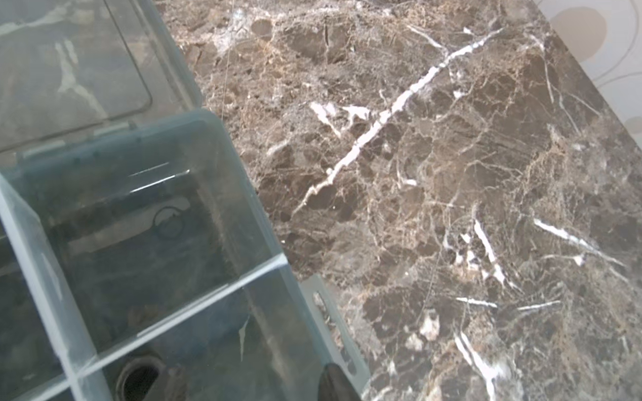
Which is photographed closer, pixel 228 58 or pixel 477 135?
pixel 228 58

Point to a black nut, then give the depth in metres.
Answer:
(138, 379), 0.127 metres

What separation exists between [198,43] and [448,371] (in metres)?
0.230

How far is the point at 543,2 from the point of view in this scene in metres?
0.450

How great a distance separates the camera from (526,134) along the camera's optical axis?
0.313 metres

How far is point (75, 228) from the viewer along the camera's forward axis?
135 millimetres

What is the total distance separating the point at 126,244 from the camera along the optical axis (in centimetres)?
14.4

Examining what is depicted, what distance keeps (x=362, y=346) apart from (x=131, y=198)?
0.453ft

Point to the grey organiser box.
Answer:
[242,183]

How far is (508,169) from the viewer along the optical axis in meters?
0.288

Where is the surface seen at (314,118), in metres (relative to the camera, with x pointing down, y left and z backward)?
(-0.049, 0.006, -0.221)

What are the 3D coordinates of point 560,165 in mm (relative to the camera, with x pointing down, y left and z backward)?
(-27, -186, -318)

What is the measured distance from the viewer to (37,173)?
0.322 ft

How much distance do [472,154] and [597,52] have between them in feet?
0.905

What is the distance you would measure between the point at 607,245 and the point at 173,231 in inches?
12.71

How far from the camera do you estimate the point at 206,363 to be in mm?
147

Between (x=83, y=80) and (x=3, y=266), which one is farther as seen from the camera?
(x=83, y=80)

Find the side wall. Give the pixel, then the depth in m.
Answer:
(637, 21), 0.409 m

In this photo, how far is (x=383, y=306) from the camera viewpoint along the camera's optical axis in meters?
0.202

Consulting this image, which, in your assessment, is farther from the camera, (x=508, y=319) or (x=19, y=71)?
(x=508, y=319)
